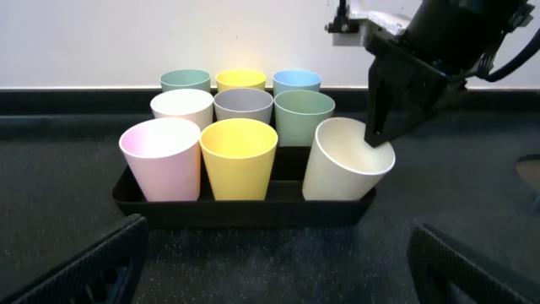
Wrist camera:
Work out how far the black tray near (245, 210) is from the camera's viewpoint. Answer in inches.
I'd say 10.6 in.

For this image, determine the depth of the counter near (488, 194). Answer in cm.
The camera is 34.1 cm from the counter near (488, 194).

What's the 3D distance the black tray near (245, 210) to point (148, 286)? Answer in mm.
The distance is about 105 mm.

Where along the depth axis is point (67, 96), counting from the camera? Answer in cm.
Somewhere near 47.6 cm.

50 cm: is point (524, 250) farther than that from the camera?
No

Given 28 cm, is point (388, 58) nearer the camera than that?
Yes

